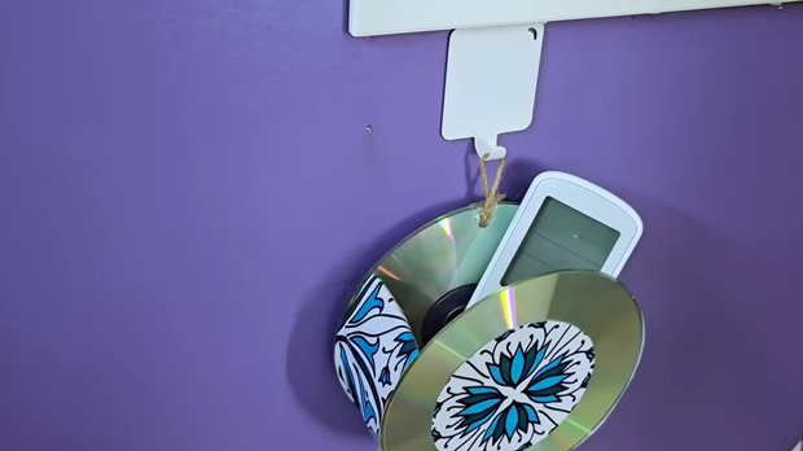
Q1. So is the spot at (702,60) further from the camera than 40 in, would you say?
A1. no

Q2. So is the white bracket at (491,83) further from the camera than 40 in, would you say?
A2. no

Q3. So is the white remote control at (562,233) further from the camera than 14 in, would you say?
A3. yes

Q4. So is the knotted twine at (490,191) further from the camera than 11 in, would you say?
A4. yes

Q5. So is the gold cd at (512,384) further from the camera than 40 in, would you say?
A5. no

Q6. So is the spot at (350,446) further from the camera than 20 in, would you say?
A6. yes

